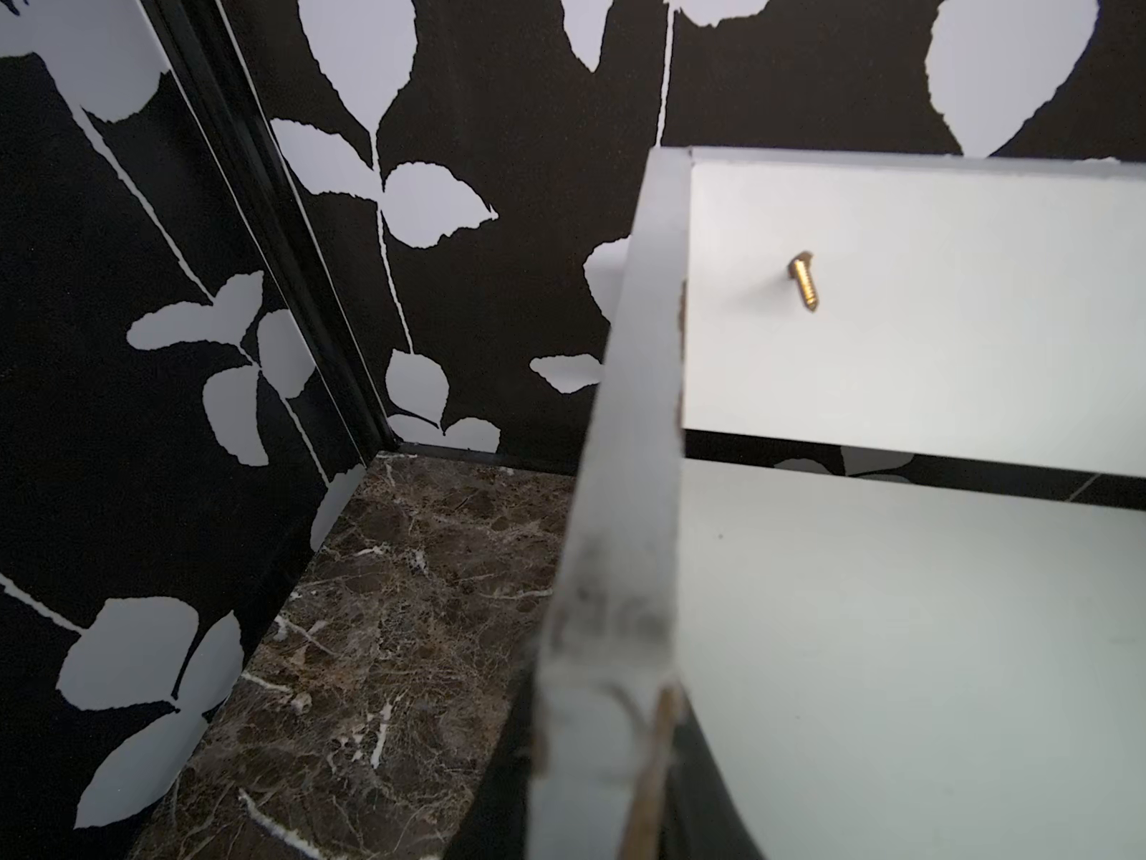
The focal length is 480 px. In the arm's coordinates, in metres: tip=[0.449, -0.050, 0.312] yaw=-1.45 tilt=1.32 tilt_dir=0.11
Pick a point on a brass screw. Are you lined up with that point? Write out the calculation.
Brass screw: at (799, 266)
Going straight down, the gripper lands at: (599, 689)
Error right in the picture ≈ 0.052 m
Error up in the picture ≈ 0.078 m
Picture right, in the arm's axes = (cos(yaw), sin(yaw)) = (cos(-1.45), sin(-1.45)) = (0.121, -0.993)
Picture up, in the arm's axes = (-sin(yaw), cos(yaw)) = (0.993, 0.121)
Move = error right * picture right + error up * picture up = 0.052 * (0.121, -0.993) + 0.078 * (0.993, 0.121) = (0.084, -0.042) m
Target = tip + move = (0.449, -0.050) + (0.084, -0.042) = (0.533, -0.092) m
Length of the move = sqrt(0.084^2 + (-0.042)^2) = 0.094 m
Lined up (within 0.02 m)? 0.094 >= 0.02, so no
